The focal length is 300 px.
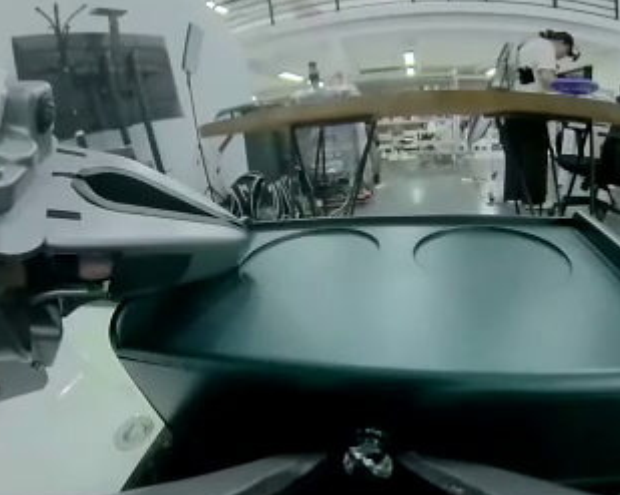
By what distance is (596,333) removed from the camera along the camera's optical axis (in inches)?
3.04

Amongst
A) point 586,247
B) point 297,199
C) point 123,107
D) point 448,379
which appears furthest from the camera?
point 297,199

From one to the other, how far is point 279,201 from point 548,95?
78.93 inches

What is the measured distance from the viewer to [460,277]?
12.7 cm

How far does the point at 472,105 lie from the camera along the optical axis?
496 mm

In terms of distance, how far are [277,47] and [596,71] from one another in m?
6.030

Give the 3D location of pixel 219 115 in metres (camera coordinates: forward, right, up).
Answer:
(3.088, -0.932, 1.357)

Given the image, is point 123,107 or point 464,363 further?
point 123,107

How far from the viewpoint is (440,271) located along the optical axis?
0.136m

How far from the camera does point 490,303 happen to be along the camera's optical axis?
0.115 m

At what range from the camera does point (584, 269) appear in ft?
0.369

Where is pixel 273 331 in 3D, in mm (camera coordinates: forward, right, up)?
(117, -15, -33)

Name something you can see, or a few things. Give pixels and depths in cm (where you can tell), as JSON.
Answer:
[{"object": "small metal knob", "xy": [366, 457]}, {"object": "long table", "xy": [526, 107], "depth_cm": 46.5}]

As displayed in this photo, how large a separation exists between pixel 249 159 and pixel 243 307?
3.142 m

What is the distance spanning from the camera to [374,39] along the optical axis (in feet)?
16.538

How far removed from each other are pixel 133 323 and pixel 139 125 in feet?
8.085

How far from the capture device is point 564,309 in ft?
0.302
